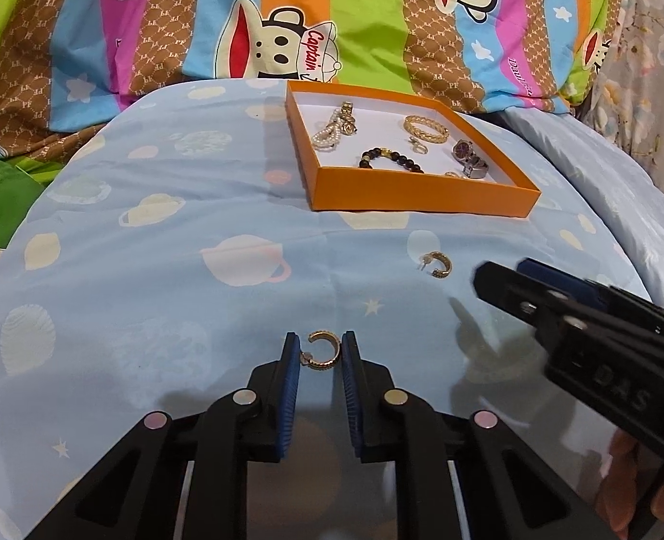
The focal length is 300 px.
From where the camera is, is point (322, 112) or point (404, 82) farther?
point (404, 82)

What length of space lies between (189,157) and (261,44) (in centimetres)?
30.8

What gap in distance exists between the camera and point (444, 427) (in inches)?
2.75

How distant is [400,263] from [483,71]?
0.581 meters

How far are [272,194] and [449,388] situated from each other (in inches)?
6.24

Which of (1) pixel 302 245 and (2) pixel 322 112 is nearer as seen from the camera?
(1) pixel 302 245

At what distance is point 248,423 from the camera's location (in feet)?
0.228

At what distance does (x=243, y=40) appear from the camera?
1.188 feet

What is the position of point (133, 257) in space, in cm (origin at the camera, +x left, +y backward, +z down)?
(11.2, -14.0, -0.6)

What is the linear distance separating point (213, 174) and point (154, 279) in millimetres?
99

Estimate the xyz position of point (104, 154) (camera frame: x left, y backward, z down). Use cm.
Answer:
(21.1, -19.9, -10.7)

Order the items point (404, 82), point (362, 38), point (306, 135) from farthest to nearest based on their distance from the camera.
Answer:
point (404, 82)
point (362, 38)
point (306, 135)

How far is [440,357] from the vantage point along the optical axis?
13.6cm

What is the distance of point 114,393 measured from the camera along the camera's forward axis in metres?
0.095

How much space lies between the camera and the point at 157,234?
153mm

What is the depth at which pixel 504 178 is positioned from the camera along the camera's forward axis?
0.841ft

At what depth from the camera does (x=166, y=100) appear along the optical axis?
29.1 centimetres

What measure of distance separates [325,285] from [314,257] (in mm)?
19

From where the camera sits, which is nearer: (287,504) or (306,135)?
(287,504)

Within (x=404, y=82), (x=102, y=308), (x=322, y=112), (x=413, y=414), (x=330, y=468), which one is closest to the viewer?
(x=413, y=414)

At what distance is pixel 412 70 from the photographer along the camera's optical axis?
0.443 m

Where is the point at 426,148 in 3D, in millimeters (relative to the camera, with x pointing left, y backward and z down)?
(-99, -278, -125)

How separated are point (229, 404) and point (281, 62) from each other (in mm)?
491
